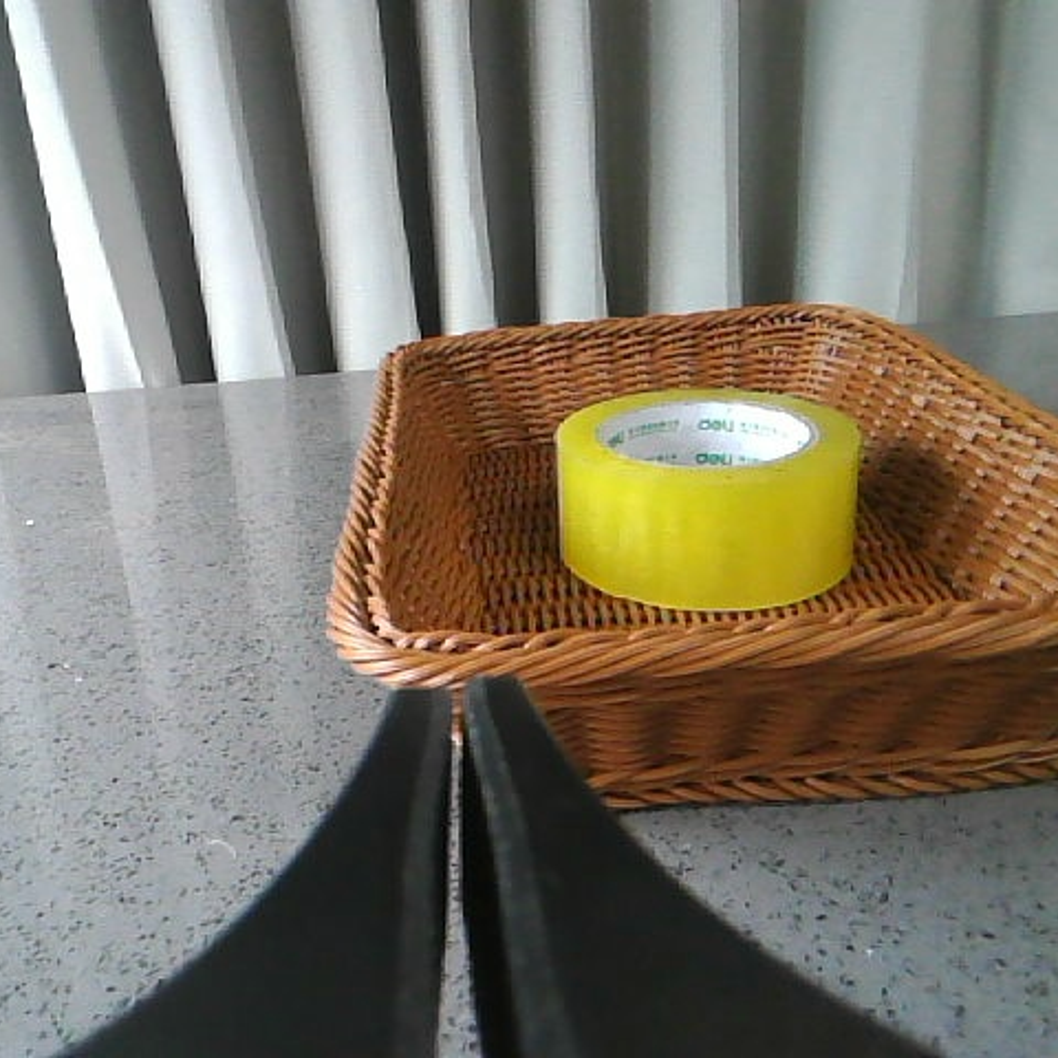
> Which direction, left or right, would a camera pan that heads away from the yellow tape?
left
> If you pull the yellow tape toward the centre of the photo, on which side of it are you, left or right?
left
